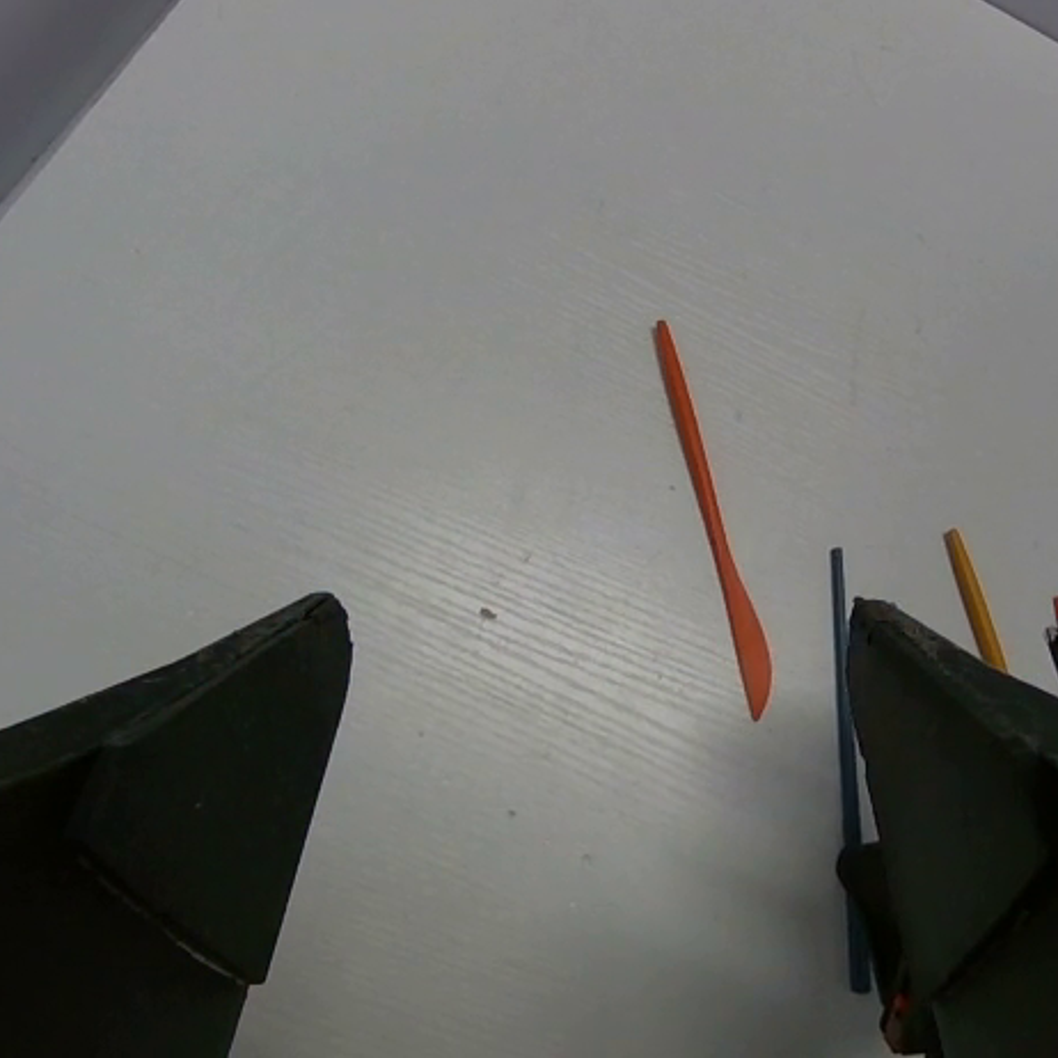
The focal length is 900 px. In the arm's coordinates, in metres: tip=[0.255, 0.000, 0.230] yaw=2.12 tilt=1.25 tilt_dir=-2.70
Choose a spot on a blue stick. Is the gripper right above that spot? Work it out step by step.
Blue stick: at (859, 956)
Where the gripper would land: (452, 745)
Gap right in the picture ≈ 0.171 m
Gap up in the picture ≈ -0.080 m
Picture right, in the arm's axes = (cos(yaw), sin(yaw)) = (cos(2.12), sin(2.12)) = (-0.522, 0.853)
Picture up, in the arm's axes = (-sin(yaw), cos(yaw)) = (-0.853, -0.522)
Move = gap right × picture right + gap up × picture up = 0.171 × (-0.522, 0.853) + (-0.080) × (-0.853, -0.522) = (-0.021, 0.188) m
Target = tip + move = (0.255, 0.000) + (-0.021, 0.188) = (0.234, 0.188) m
Distance to move = √((-0.021)² + 0.188²) = 0.189 m
Lined up (within 0.02 m)? 0.189 ≥ 0.02, so no
